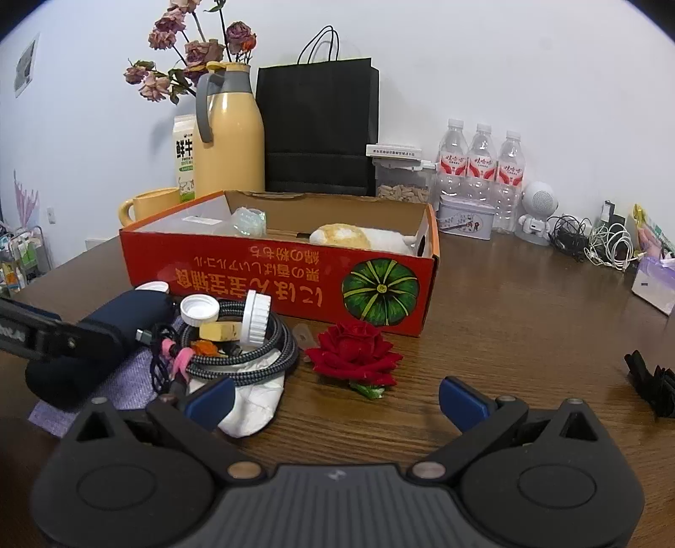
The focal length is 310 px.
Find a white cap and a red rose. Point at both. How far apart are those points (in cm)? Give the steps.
White cap: at (256, 309), depth ≈ 20.3 cm
Red rose: at (352, 350), depth ≈ 18.8 cm
Gap across the image ≈ 6.7 cm
Depth gap = 20.3 - 18.8 = 1.5 cm
Distance = √(gap across the image² + depth gap²) = √(6.7² + 1.5²) = 6.9 cm
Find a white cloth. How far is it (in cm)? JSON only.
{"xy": [256, 402], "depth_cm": 17.4}
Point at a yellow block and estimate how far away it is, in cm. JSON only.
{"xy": [219, 331], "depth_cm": 19.7}
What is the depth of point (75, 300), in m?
0.28
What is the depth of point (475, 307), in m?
0.30
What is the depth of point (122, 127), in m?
0.75
